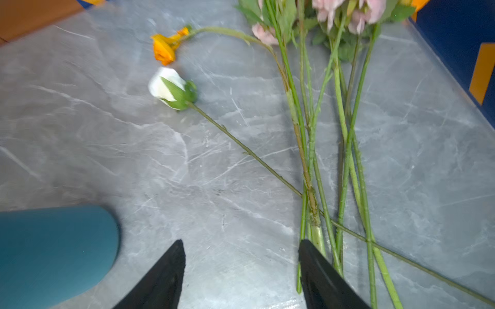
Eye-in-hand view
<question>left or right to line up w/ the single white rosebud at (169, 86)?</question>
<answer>My answer: left.</answer>
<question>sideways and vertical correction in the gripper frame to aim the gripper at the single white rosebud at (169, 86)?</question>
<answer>It's 9.7 cm to the left and 5.2 cm up.</answer>
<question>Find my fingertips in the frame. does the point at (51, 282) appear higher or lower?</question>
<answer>The point at (51, 282) is lower in the frame.</answer>
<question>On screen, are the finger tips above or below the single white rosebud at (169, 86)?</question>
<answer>In the image, the finger tips are below the single white rosebud at (169, 86).</answer>
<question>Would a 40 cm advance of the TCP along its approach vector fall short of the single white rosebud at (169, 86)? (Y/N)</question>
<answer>N.</answer>
